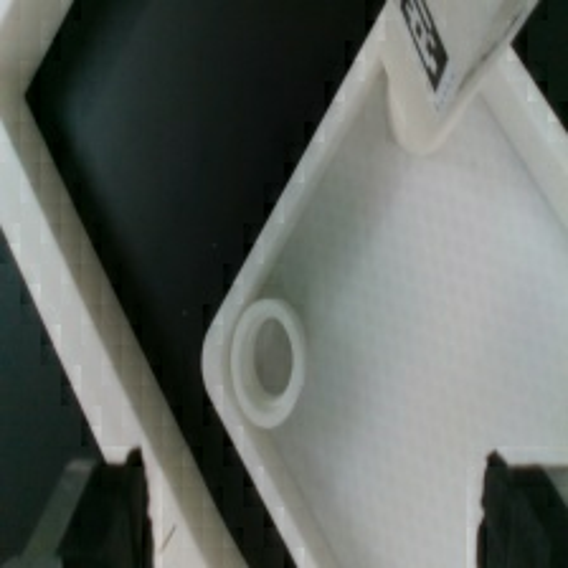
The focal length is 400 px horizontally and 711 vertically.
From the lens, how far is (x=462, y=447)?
0.194 m

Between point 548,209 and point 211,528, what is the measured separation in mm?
184

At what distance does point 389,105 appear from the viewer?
19.6cm

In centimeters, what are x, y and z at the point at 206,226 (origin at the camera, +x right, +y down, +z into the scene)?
(-4.4, -1.6, 21.9)

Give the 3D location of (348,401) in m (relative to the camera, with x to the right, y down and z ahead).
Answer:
(0.031, 0.035, 0.203)

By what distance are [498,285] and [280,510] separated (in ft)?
0.390

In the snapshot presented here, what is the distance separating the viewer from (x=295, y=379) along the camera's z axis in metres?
0.187

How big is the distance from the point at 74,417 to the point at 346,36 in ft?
0.629

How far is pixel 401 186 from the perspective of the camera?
7.86 inches

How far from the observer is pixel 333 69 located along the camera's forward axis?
208 mm

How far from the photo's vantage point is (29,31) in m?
0.223

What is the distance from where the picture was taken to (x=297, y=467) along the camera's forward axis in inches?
8.11

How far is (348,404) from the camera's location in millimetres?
203

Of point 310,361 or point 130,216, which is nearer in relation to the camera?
point 310,361

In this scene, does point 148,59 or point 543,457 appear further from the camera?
point 148,59

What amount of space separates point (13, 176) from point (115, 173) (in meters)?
0.048

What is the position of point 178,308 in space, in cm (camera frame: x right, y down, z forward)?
(-6.0, 0.9, 22.1)

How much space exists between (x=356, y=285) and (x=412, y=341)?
0.031 metres

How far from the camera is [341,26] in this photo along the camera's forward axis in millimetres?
207

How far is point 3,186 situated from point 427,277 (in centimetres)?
21.4

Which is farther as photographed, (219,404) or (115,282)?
(115,282)
